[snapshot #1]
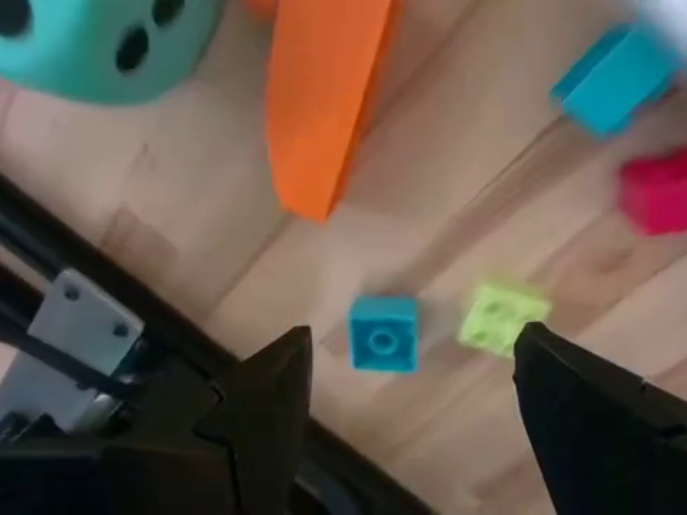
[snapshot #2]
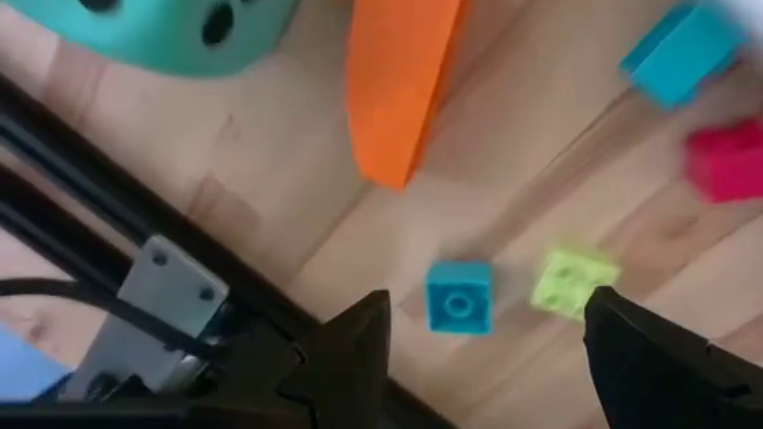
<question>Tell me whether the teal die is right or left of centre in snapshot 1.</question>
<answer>left</answer>
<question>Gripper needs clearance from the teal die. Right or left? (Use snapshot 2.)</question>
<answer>right</answer>
